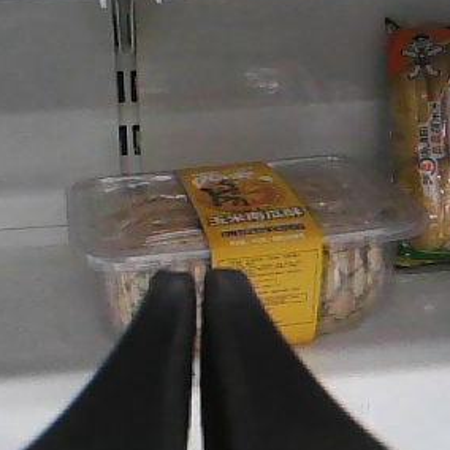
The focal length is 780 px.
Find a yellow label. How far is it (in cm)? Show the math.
Position in the image: (262, 232)
Opposite edges: (216, 266), (318, 228)
Apparent span = √((318 - 216)² + (266 - 228)²) = 109 px
Physical span ≈ 7.1 cm
Distance = focal length × physical span / apparent span = 780 × 7.1 / 109 = 50.8 cm
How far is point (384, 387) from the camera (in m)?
0.495
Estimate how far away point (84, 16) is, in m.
0.657
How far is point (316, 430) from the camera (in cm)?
7.5
